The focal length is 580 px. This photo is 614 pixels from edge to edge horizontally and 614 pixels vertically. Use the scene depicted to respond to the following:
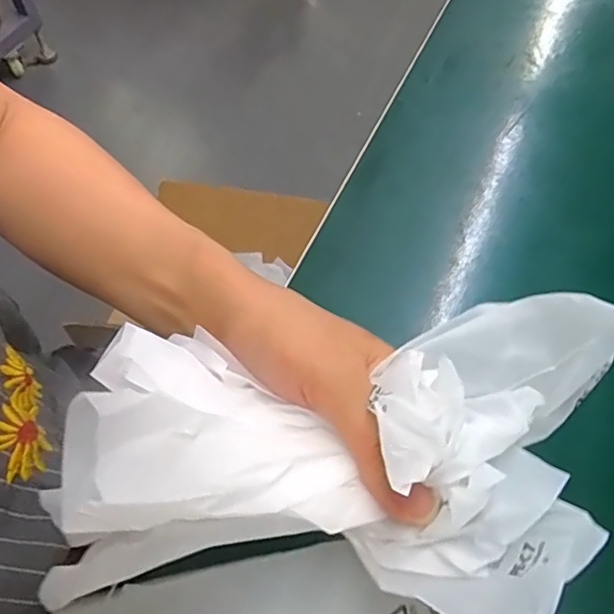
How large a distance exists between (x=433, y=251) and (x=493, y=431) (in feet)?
0.756

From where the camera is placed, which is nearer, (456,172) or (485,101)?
(456,172)

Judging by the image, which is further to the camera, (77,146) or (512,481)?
(77,146)

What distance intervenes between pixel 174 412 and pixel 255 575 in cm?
8.4

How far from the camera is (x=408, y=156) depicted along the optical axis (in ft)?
1.557

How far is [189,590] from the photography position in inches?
8.65

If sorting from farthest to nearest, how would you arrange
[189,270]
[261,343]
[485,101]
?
1. [485,101]
2. [189,270]
3. [261,343]

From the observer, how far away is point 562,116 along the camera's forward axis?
49.7cm

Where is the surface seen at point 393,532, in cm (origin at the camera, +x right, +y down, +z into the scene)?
(3.0, 7.8, 20.1)

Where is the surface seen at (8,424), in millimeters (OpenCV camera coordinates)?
(-130, 51, 250)

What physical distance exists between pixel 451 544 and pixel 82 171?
24.4cm

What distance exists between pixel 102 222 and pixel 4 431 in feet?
0.344

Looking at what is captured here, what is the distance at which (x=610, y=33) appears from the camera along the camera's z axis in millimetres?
550

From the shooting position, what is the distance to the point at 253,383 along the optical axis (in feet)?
0.727

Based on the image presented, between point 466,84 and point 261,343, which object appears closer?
point 261,343

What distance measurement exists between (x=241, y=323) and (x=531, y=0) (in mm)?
534

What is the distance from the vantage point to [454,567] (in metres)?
0.189

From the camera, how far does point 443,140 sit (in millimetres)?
479

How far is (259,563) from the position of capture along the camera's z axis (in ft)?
0.737

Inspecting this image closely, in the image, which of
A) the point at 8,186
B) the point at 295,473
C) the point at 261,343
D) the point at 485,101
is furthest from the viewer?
the point at 485,101

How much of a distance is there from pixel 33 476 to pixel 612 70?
550 millimetres

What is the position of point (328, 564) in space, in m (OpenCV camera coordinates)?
(0.008, 0.097, 0.220)

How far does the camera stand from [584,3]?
22.79 inches
